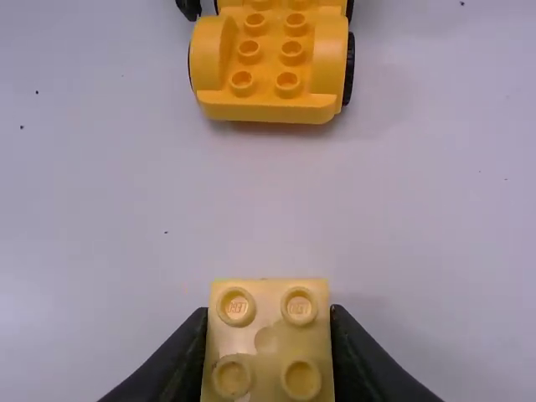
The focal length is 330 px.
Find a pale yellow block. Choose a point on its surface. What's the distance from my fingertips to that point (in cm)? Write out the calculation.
Where the fingertips would meet: at (271, 325), depth ≈ 9.5 cm
Pale yellow block: at (269, 338), depth ≈ 8.2 cm
Ahead = object depth − fingertip depth = 8.2 − 9.5 = -1.3 cm
Right of the fingertips ≈ -0.1 cm
Down from the fingertips ≈ -0.1 cm
Distance = √(ahead² + right² + down²) = √((-1.3)² + (-0.1)² + (-0.1)²) = 1.3 cm
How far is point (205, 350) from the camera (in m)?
0.08
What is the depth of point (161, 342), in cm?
10.3
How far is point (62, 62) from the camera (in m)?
0.16
